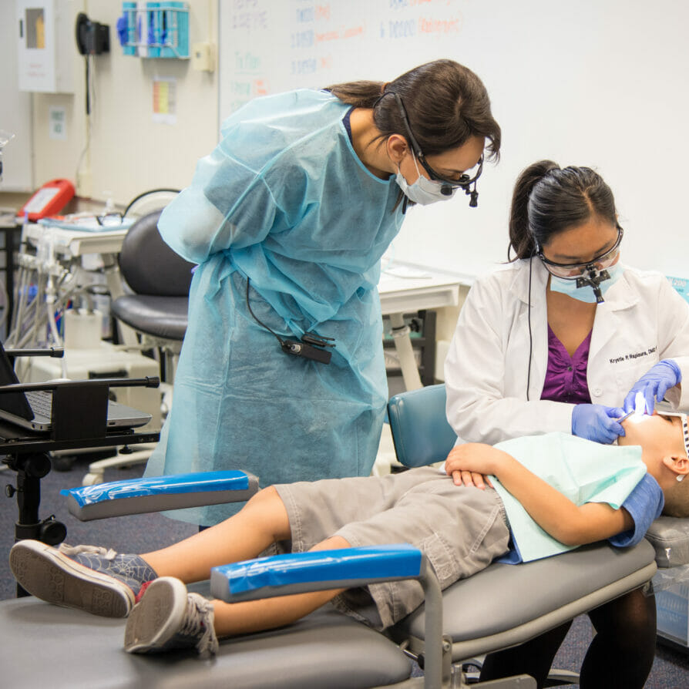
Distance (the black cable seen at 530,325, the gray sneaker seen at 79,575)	3ft
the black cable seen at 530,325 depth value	9ft
